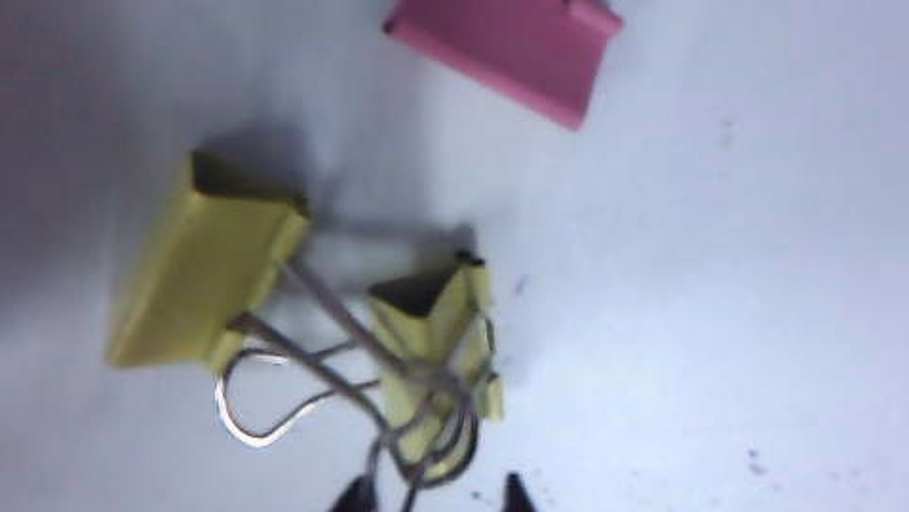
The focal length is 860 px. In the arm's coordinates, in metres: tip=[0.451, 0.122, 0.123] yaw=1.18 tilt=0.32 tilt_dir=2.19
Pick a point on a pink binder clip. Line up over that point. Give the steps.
Pink binder clip: pixel (502, 18)
Spot straight below the gripper: (435, 395)
Error right in the image ≈ 0.009 m
Error up in the image ≈ 0.049 m
Image right, in the arm's axes = (cos(yaw), sin(yaw)) = (cos(1.18), sin(1.18)) = (0.381, 0.925)
Image up, in the arm's axes = (-sin(yaw), cos(yaw)) = (-0.925, 0.381)
Move = error right × image right + error up × image up = 0.009 × (0.381, 0.925) + 0.049 × (-0.925, 0.381) = (-0.042, 0.027) m
Goal = tip + move = (0.451, 0.122) + (-0.042, 0.027) = (0.409, 0.149) m
Distance to move = √((-0.042)² + 0.027²) = 0.050 m
Lined up before moving (within 0.02 m)? 0.050 ≥ 0.02, so no
